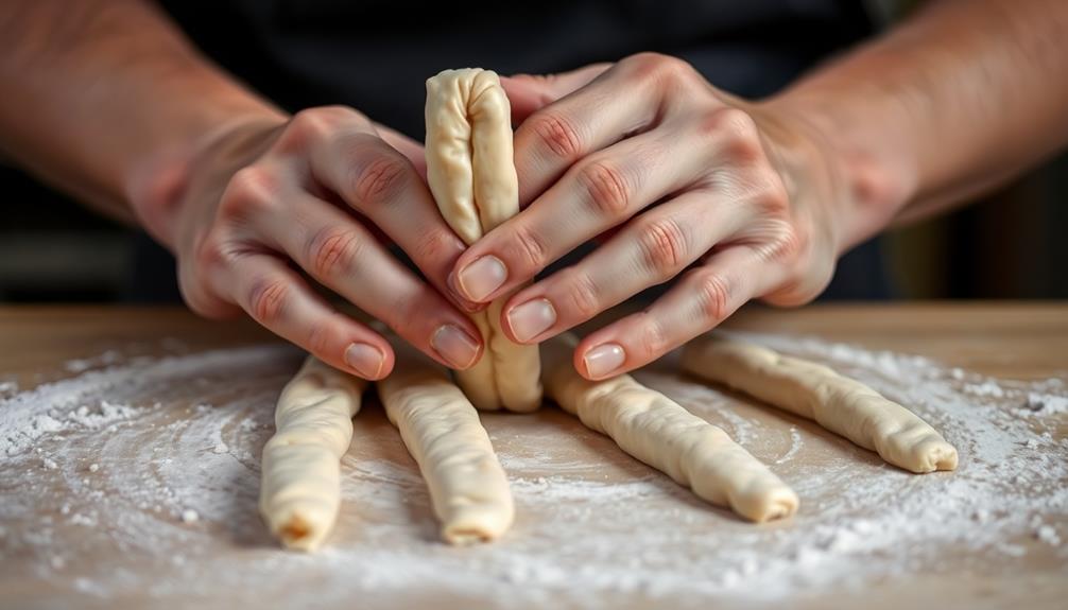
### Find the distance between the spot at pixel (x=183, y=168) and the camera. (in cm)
69.3 cm.

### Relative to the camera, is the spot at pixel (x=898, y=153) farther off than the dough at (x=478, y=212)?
Yes.

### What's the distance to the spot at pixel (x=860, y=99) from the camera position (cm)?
74.1 cm.

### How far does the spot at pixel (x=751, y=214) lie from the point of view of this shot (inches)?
24.1 in.

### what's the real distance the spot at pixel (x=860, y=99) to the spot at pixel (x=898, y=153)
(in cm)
3.2 cm.

